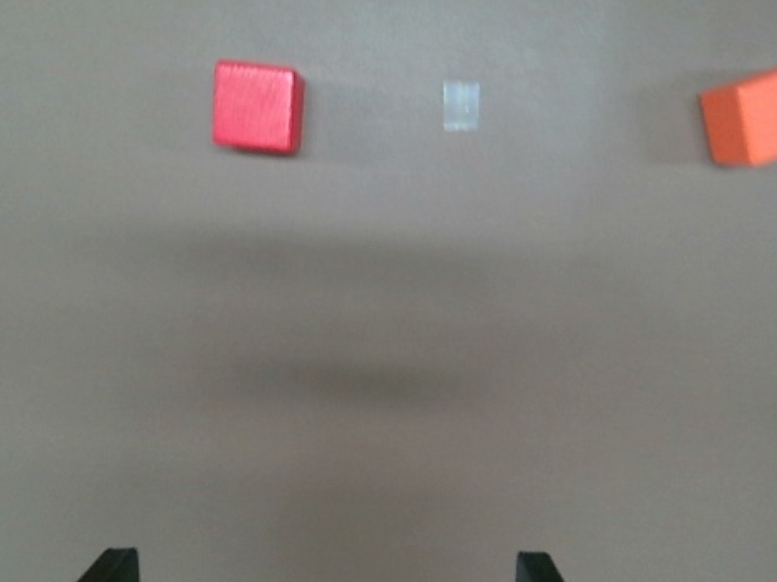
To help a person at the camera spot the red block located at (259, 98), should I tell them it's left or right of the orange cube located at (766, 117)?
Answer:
Left.
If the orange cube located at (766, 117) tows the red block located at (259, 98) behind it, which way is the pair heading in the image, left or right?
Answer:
Right.
